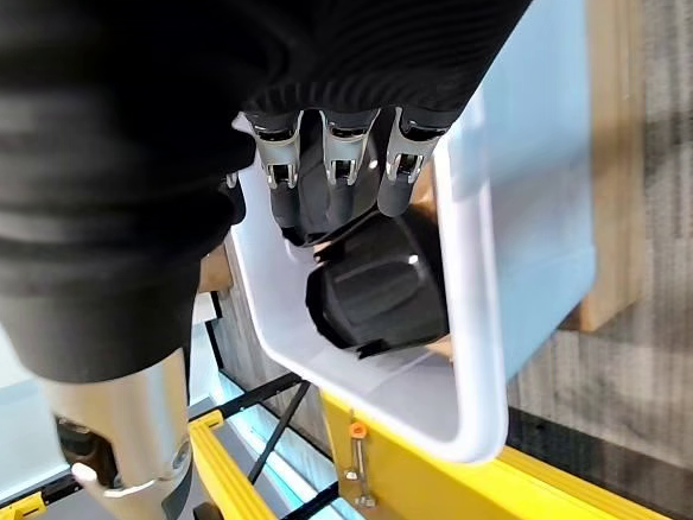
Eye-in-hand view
### Taking depth into account, what's the distance between the spot at pixel (462, 23) and the spot at pixel (652, 490) (mm)?
Roughly 877 mm.

### Is the spot at pixel (462, 23) less than 40 mm from the camera?
no

### Estimate the distance that separates the spot at pixel (388, 0) and the spot at pixel (400, 334). I need it in mm.
Approximately 392 mm.

